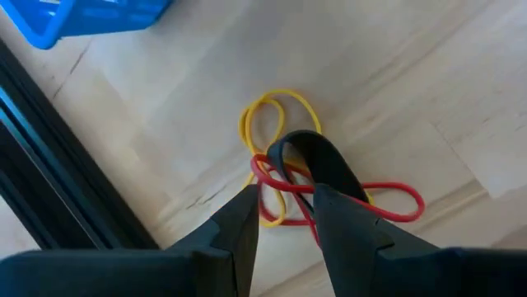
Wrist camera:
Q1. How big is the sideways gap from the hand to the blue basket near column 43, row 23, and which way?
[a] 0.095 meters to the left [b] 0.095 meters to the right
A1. a

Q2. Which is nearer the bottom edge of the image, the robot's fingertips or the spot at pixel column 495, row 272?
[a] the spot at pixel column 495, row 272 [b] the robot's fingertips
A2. a

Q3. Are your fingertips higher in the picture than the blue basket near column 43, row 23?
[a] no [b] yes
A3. a

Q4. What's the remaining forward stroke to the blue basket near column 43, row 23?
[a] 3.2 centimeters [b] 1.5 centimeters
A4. b

